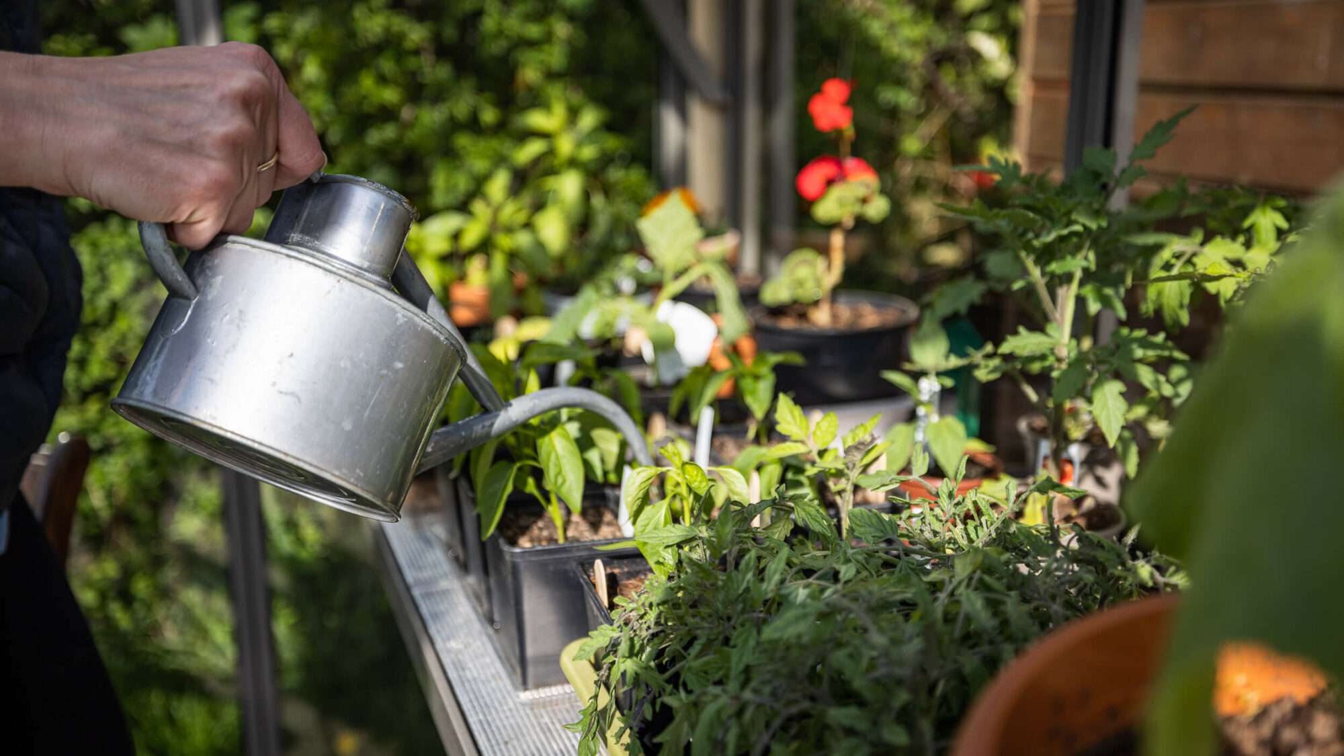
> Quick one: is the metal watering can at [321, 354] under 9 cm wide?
Nope.
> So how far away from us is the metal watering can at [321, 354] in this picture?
About 61 cm.
